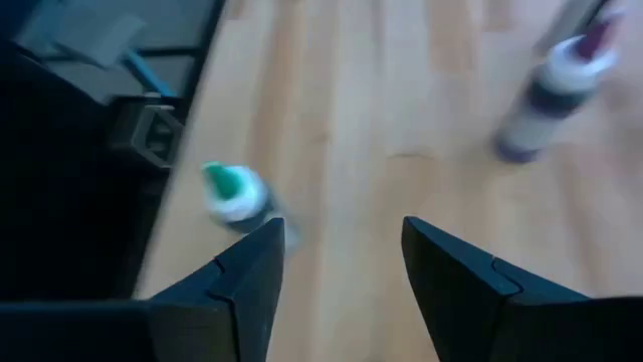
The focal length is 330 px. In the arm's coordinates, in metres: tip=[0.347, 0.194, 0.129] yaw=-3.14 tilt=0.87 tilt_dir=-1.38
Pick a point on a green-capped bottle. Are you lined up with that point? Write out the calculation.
Green-capped bottle: pixel (233, 194)
Where the gripper would land if lowered straight down: (375, 296)
Error right in the picture ~ -0.065 m
Error up in the picture ~ 0.038 m
Picture right, in the arm's axes = (cos(yaw), sin(yaw)) = (cos(-3.14), sin(-3.14)) = (-1.000, -0.002)
Picture up, in the arm's axes = (-sin(yaw), cos(yaw)) = (0.002, -1.000)
Move = error right * picture right + error up * picture up = -0.065 * (-1.000, -0.002) + 0.038 * (0.002, -1.000) = (0.065, -0.038) m
Target = tip + move = (0.347, 0.194) + (0.065, -0.038) = (0.412, 0.156) m
Distance to move = sqrt(0.065**2 + (-0.038)**2) = 0.075 m
Lined up (within 0.02 m)? 0.075 >= 0.02, so no
